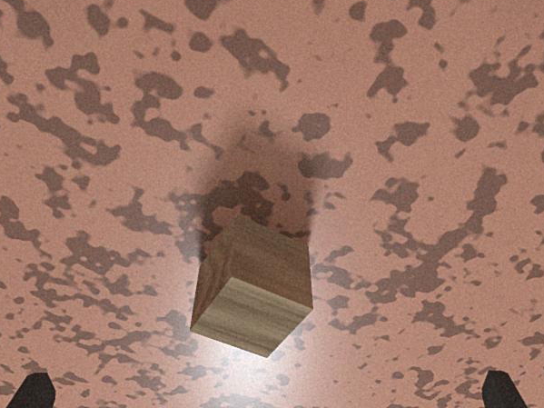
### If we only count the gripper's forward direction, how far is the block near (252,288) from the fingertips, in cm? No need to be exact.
3

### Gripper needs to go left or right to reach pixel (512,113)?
right

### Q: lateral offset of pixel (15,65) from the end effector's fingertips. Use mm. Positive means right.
-61

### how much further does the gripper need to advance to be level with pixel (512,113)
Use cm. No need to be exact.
5

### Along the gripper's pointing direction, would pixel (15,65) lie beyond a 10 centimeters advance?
no

